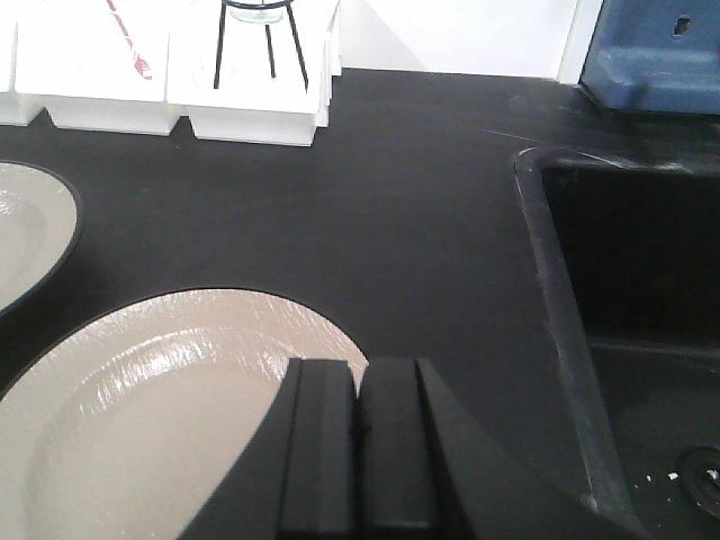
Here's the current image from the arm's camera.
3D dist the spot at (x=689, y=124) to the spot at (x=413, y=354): 48.2 cm.
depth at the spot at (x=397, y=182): 56.4 cm.
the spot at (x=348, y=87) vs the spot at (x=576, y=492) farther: The spot at (x=348, y=87).
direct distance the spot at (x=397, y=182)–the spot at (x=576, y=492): 32.7 cm.
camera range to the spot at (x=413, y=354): 40.1 cm.
